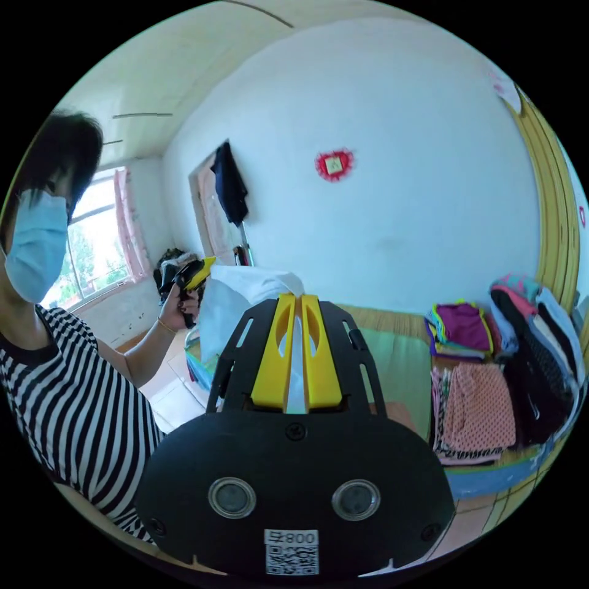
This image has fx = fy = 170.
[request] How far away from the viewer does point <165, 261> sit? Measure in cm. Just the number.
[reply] 226.1
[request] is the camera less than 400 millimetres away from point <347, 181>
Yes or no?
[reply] no
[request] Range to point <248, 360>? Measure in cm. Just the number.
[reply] 7.2
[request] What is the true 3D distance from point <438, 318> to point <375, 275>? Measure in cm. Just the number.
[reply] 58.0
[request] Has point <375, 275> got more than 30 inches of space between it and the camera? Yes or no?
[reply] yes
